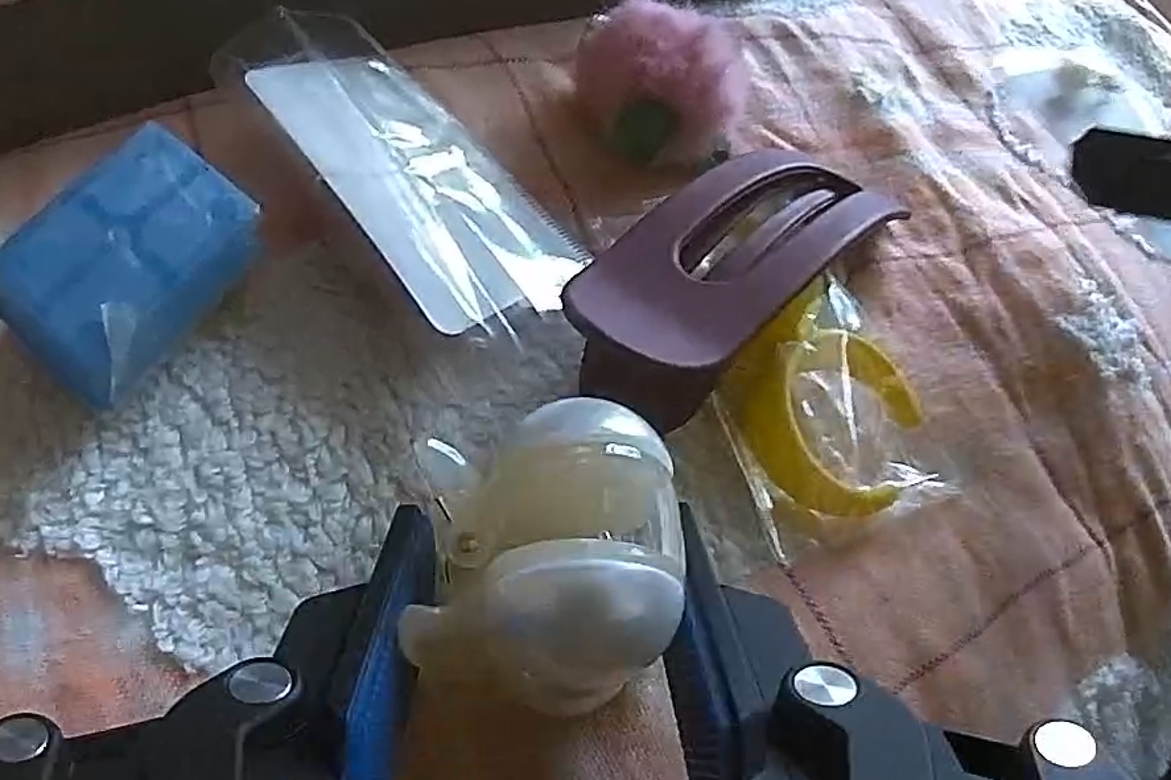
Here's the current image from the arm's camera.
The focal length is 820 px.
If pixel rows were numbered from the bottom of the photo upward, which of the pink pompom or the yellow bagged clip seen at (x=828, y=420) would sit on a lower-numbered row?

The yellow bagged clip

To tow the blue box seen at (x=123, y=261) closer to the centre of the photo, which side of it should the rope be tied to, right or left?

Right

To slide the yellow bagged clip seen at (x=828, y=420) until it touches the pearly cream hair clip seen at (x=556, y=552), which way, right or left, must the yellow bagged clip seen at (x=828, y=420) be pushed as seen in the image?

Left

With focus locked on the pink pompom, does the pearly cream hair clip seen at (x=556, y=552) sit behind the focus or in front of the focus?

In front of the focus

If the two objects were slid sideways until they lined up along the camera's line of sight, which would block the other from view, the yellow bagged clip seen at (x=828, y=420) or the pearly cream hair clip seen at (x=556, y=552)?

The pearly cream hair clip

